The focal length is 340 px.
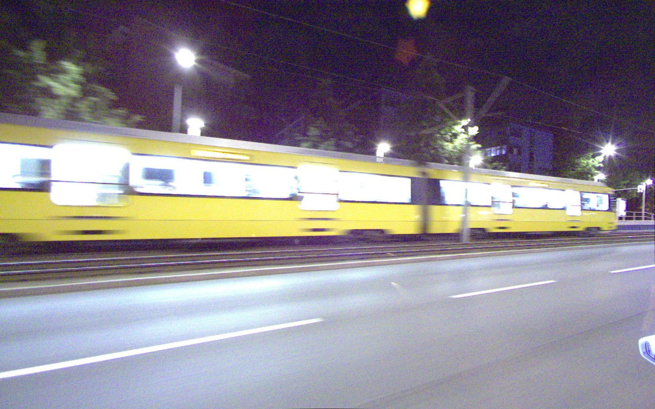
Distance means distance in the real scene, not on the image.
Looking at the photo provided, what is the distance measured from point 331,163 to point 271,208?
3.06 m

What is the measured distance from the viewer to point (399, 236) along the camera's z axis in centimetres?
1755

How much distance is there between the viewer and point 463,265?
8.74 metres

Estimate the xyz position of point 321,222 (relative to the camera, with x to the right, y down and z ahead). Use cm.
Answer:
(-35, 59, 1313)

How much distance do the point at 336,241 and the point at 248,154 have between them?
6043mm

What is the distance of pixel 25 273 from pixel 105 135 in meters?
4.64

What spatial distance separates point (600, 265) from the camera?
30.3ft

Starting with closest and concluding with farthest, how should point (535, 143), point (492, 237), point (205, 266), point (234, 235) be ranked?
point (205, 266) → point (234, 235) → point (492, 237) → point (535, 143)

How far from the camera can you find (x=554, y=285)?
6.70 metres

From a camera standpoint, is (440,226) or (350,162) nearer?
(350,162)

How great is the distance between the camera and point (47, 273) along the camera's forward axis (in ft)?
22.0

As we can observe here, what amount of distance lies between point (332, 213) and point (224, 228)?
4176 mm

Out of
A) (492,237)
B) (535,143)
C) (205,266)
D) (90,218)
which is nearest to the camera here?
(205,266)

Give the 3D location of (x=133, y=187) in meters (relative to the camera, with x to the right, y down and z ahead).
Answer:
(-5.88, -0.56, 10.03)

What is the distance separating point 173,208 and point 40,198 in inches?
129

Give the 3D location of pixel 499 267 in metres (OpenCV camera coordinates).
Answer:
(4.38, 1.49, 8.66)

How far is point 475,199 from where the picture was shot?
60.7 ft

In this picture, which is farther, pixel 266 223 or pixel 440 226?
pixel 440 226

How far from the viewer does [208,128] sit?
45.2m

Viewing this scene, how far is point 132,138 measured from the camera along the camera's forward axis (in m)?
10.1

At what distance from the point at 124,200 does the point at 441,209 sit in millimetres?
13088

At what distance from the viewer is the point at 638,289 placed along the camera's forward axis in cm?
657
